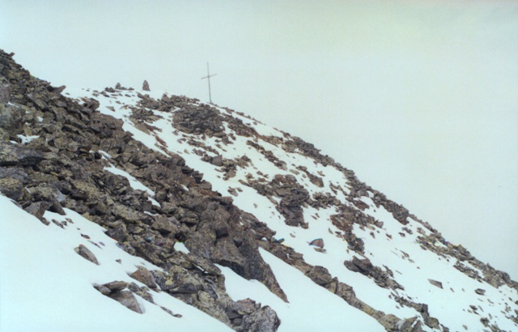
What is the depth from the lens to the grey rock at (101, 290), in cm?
565.6
